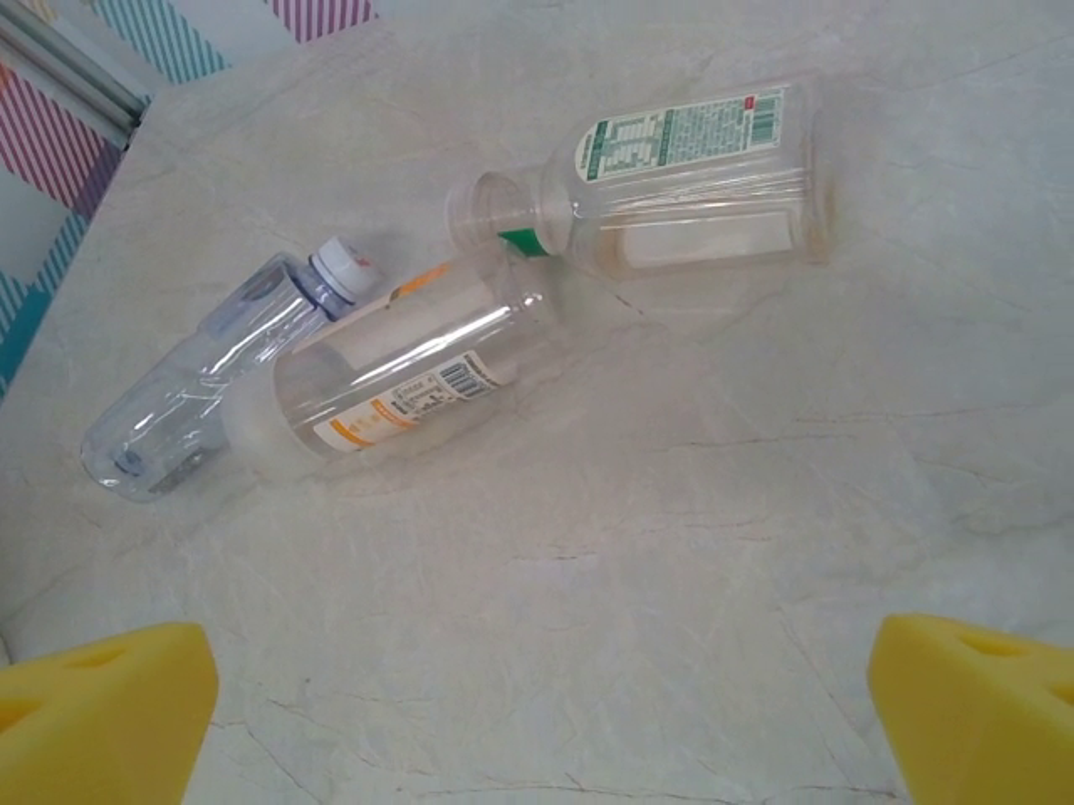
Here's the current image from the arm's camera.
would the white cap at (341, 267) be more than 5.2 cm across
nope
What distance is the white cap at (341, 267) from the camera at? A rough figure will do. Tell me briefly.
33 cm.
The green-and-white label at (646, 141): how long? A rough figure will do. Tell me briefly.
I'd put the green-and-white label at (646, 141) at 8 cm.
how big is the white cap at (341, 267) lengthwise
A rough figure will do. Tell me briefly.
About 3 cm.
